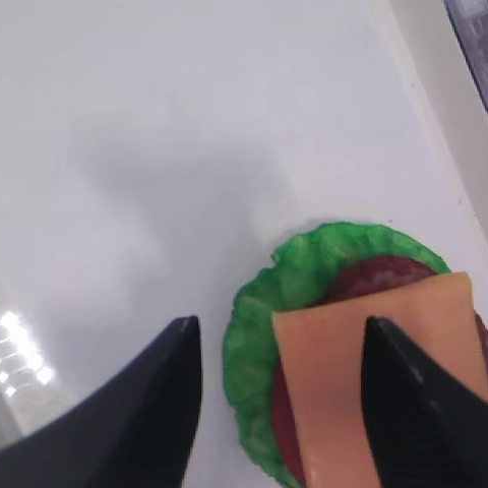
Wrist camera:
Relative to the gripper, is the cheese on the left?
no
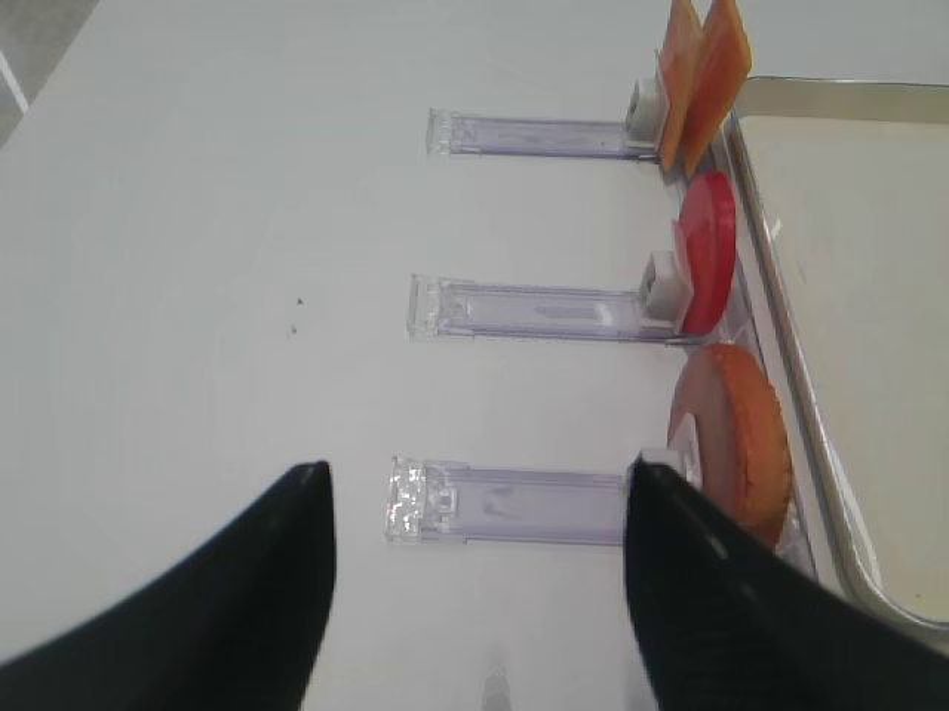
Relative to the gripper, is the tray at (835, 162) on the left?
no
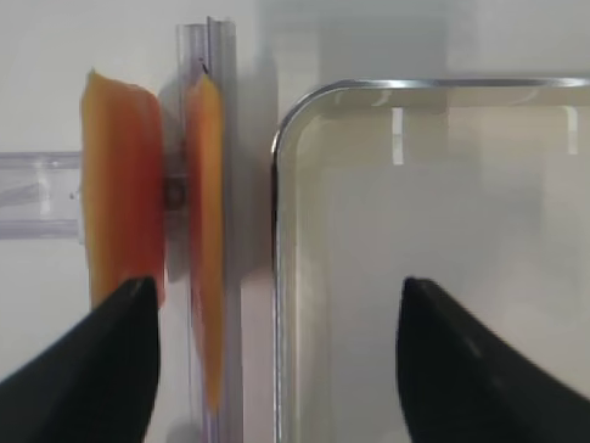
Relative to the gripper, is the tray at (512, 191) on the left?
no
